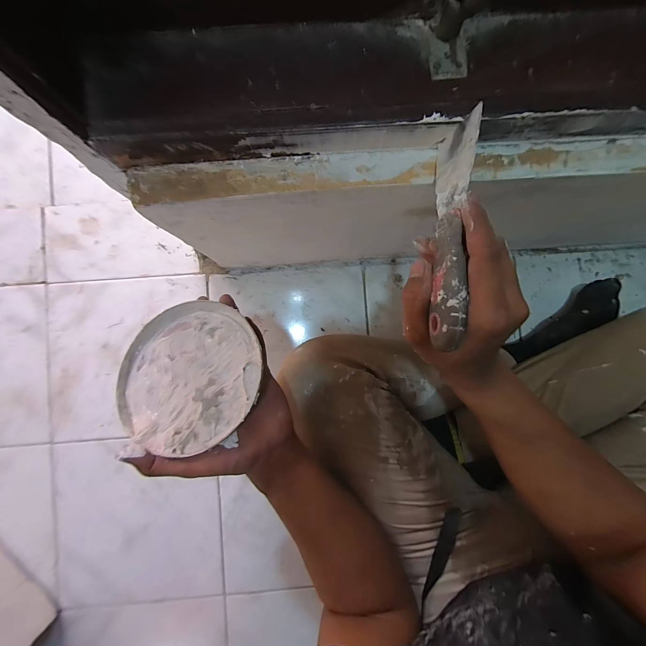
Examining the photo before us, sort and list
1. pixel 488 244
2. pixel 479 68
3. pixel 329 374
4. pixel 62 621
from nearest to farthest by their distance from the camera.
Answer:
pixel 488 244, pixel 479 68, pixel 329 374, pixel 62 621

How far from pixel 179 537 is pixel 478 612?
53.5 centimetres

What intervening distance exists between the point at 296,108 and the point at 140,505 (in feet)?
2.291

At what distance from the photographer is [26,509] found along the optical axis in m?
0.562

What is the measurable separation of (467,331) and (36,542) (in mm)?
866

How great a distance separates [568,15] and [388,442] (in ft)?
1.455

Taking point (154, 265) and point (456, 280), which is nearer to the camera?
point (456, 280)

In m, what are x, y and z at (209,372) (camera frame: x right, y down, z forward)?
(-0.117, 0.052, 0.289)

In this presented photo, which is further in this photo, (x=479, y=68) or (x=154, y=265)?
(x=154, y=265)

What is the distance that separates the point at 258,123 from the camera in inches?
9.16

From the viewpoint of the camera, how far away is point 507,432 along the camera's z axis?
0.275 metres

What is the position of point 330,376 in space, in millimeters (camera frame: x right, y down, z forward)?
(9, 68, 357)

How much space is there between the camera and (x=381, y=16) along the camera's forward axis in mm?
231

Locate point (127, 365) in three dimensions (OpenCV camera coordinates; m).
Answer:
(-0.210, 0.046, 0.302)

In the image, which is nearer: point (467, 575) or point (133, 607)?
point (467, 575)

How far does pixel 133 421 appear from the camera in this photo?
280 millimetres

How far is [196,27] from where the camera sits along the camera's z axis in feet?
0.744

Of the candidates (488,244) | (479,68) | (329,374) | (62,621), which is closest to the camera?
(488,244)

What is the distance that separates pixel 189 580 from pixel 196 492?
0.187m

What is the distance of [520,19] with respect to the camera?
0.237 m

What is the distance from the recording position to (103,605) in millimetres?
549

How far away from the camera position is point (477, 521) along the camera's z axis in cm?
37.9

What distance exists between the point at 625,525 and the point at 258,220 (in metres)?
0.470
